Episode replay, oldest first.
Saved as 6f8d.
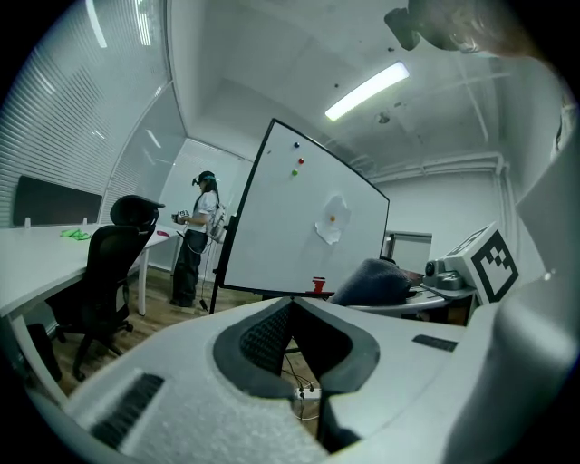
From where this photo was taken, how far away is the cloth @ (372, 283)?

roughly 12.9 cm

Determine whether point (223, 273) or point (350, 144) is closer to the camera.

point (223, 273)

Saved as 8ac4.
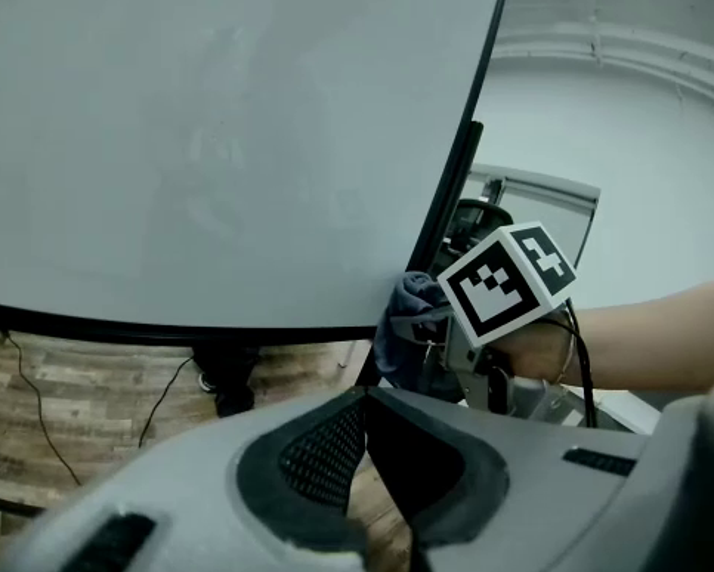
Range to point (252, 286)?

roughly 19.5 cm

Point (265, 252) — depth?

roughly 18.9 cm

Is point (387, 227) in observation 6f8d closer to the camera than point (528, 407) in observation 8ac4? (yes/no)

no

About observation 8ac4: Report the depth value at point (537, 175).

roughly 120.8 cm

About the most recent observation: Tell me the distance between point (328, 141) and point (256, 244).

roughly 11.2 cm

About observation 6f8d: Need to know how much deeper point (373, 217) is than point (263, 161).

roughly 40.3 cm

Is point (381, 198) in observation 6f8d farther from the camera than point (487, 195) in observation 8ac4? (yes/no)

no

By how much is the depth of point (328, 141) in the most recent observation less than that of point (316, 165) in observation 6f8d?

58.6 cm

